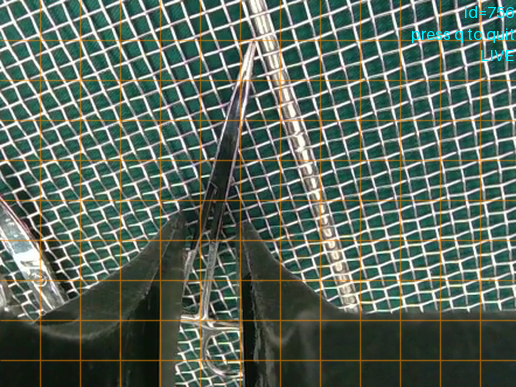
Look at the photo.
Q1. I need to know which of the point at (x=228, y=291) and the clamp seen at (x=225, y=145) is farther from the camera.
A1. point at (x=228, y=291)

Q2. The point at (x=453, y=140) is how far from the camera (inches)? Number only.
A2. 5.4

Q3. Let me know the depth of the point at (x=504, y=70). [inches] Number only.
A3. 4.9

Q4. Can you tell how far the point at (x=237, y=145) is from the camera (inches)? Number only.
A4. 5.4

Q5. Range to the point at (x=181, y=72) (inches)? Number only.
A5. 5.0

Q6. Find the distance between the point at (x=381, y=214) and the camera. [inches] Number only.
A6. 5.8

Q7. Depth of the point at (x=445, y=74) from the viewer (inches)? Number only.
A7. 5.0

